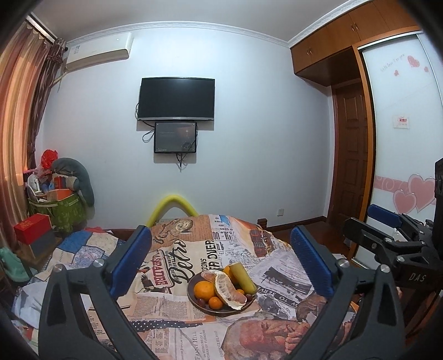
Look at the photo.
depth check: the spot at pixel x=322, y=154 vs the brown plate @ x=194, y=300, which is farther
the spot at pixel x=322, y=154
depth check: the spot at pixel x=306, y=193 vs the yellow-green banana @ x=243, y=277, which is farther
the spot at pixel x=306, y=193
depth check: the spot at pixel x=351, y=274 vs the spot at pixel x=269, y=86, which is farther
the spot at pixel x=269, y=86
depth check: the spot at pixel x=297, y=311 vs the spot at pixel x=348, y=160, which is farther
the spot at pixel x=348, y=160
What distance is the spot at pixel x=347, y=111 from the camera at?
1.69 m
